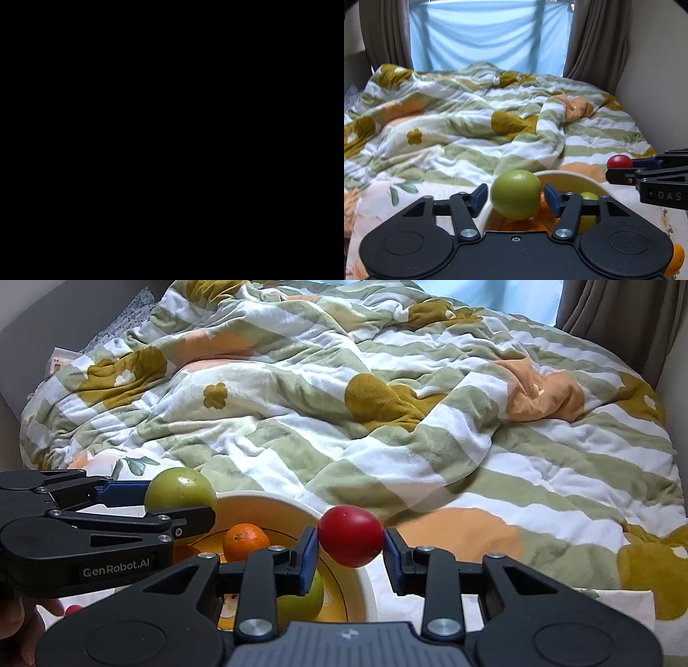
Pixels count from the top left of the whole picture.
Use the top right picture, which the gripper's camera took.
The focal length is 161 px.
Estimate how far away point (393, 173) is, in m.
0.416
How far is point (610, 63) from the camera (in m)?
0.941
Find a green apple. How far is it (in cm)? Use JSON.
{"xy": [516, 194], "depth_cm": 13.2}
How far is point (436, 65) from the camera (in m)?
1.089
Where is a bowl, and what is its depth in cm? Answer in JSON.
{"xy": [569, 176], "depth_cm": 20.7}
